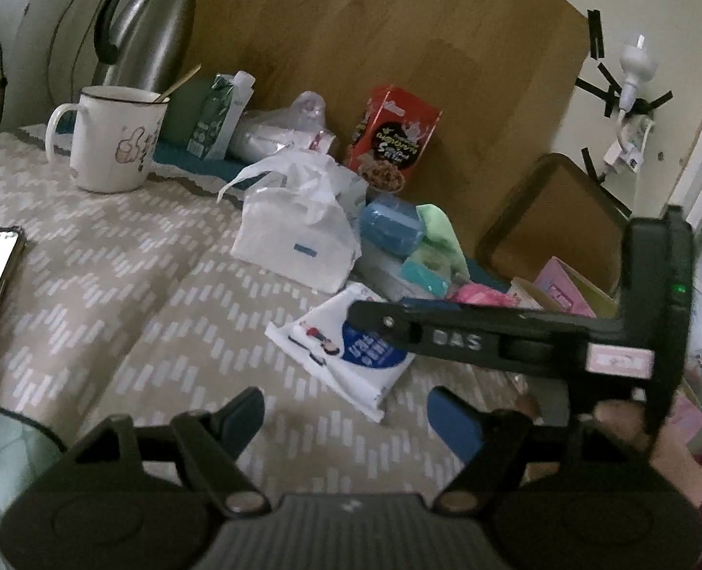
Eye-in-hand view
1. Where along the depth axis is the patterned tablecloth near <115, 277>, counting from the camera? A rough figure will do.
16 cm
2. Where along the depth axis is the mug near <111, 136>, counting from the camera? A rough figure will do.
21 cm
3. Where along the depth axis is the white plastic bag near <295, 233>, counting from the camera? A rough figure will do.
23 cm
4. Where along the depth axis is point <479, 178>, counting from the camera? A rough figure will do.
56 cm
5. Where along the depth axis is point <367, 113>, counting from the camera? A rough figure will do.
45 cm
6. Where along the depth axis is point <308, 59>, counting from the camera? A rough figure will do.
46 cm
